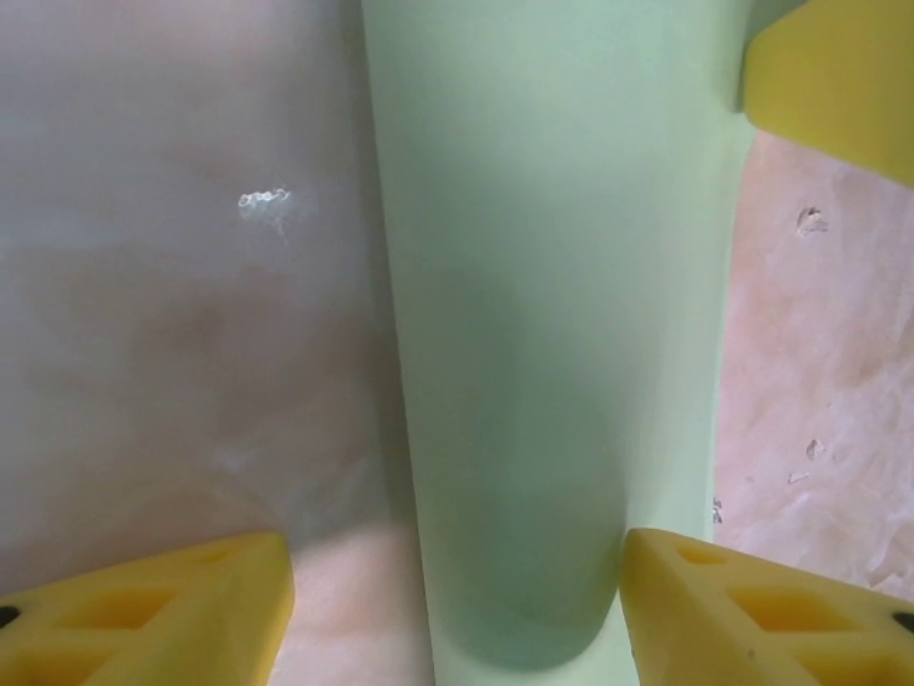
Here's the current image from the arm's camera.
### Left or right: where is the thin mint-green paper sheet at <563, 142> relative to the jaws?
right

### Please tell me the depth of the thin mint-green paper sheet at <563, 142> as seen from the camera.
around 7.7 centimetres

